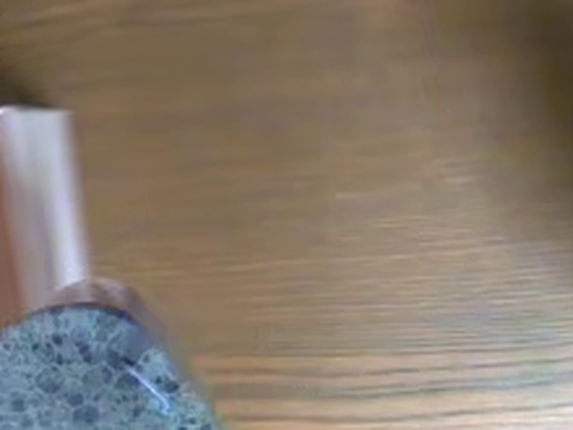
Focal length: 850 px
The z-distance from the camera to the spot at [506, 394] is 364 mm.
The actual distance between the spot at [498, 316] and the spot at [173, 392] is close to 252 mm.
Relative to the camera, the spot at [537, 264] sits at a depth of 359 mm.
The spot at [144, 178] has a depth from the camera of 343 mm.
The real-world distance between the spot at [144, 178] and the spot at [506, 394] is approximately 168 mm.
